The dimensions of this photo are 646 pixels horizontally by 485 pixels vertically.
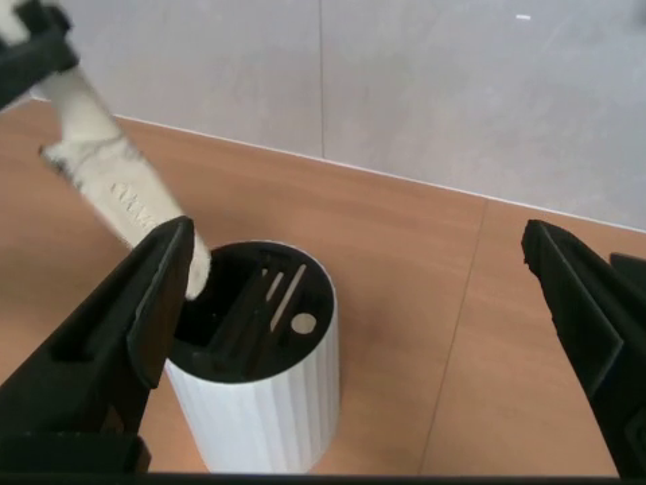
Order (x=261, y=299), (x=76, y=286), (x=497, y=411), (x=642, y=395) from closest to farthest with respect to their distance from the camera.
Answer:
(x=642, y=395) → (x=261, y=299) → (x=497, y=411) → (x=76, y=286)

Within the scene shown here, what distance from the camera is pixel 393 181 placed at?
809 millimetres

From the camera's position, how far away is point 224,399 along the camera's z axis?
12.41 inches

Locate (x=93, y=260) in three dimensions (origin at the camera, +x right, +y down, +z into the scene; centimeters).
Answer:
(-37.3, 3.0, 71.2)

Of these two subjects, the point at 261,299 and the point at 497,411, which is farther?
the point at 497,411

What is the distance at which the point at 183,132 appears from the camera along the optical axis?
0.985 meters

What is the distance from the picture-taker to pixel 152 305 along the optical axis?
0.092 metres

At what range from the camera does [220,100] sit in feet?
2.903

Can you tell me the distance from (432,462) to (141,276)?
447mm

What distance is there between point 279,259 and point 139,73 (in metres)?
0.748

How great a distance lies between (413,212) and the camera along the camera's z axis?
75.8 cm

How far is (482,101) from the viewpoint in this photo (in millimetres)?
664

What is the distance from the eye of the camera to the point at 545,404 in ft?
1.628

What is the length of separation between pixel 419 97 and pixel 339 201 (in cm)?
22.2

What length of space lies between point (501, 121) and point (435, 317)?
1.054 feet

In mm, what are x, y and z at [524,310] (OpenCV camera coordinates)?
(281, 95, 605)

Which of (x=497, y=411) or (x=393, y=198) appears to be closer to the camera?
(x=497, y=411)

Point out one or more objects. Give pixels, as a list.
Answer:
- blade (116, 189)
